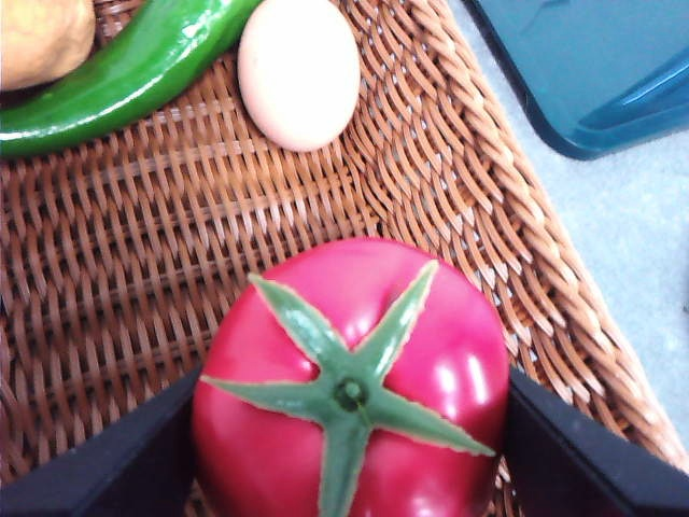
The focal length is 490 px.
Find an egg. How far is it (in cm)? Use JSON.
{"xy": [299, 70], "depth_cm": 16.4}
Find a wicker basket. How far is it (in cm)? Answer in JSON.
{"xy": [130, 280], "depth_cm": 17.1}
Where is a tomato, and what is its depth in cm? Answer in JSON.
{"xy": [355, 377], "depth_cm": 8.4}
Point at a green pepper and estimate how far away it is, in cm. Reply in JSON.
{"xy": [120, 75], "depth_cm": 16.7}
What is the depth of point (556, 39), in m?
0.258
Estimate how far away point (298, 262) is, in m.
0.100
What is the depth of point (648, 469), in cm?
7.5
